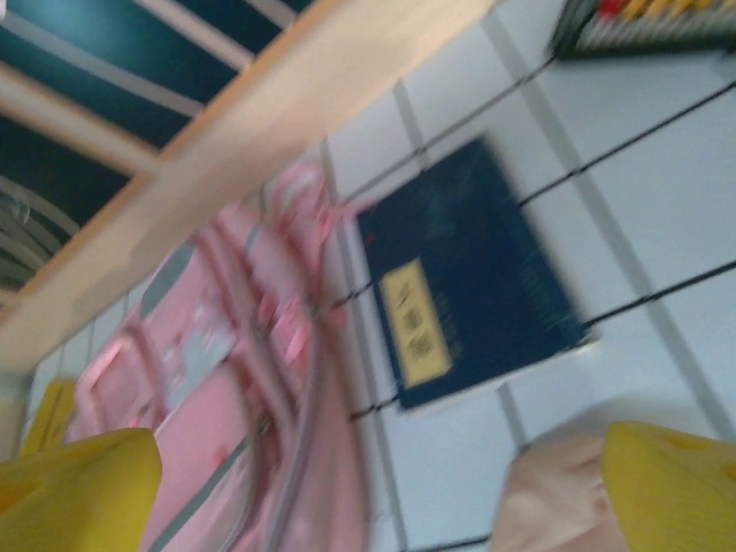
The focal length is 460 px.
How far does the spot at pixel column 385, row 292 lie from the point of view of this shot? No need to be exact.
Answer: Approximately 35 cm.
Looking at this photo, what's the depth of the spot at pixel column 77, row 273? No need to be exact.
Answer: Approximately 62 cm.
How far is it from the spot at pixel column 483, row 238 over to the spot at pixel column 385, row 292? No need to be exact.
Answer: Approximately 8 cm.
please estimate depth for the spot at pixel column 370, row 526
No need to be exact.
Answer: Approximately 32 cm.
